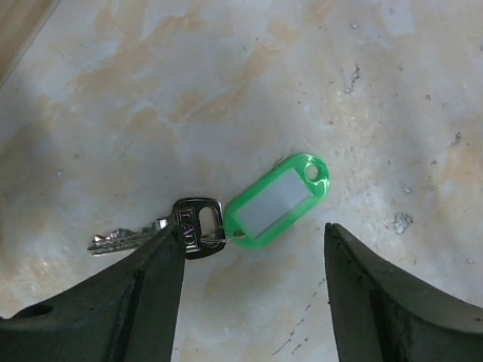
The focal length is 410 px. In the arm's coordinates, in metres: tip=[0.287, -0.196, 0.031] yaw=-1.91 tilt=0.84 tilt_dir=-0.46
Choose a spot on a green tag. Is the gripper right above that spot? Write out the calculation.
Green tag: at (293, 188)
Where the gripper would land: (250, 227)
Gap right in the image ≈ 0.017 m
Gap up in the image ≈ 0.015 m
Image right, in the arm's axes = (cos(yaw), sin(yaw)) = (cos(-1.91), sin(-1.91)) = (-0.333, -0.943)
Image up, in the arm's axes = (-sin(yaw), cos(yaw)) = (0.943, -0.333)
Move = gap right · image right + gap up · image up = 0.017 · (-0.333, -0.943) + 0.015 · (0.943, -0.333) = (0.008, -0.021) m
Target = tip + move = (0.287, -0.196) + (0.008, -0.021) = (0.295, -0.217) m
Length of the move = √(0.008² + (-0.021)²) = 0.022 m
Lined up (within 0.02 m)? 0.022 ≥ 0.02, so no
